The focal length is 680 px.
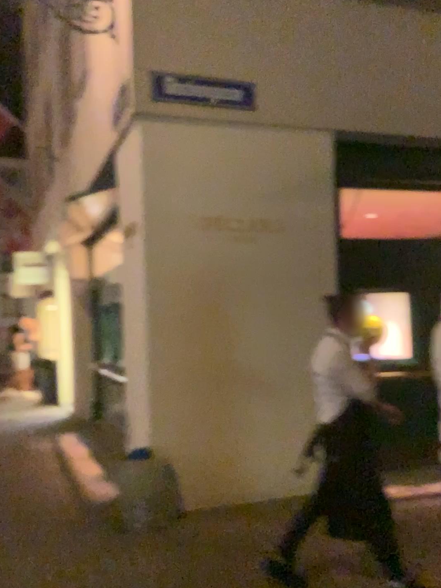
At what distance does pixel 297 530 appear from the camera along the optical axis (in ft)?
12.6

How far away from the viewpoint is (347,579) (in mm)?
3786

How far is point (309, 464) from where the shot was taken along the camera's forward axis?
369 centimetres

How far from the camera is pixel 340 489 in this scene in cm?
370

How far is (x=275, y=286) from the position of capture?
12.8 feet

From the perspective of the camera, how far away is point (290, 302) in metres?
3.80

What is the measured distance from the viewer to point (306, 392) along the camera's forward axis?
3660 millimetres

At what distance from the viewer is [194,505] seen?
15.9 ft

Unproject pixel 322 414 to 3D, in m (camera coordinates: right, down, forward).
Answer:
(0.54, 0.64, 3.55)

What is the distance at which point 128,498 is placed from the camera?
15.3 ft
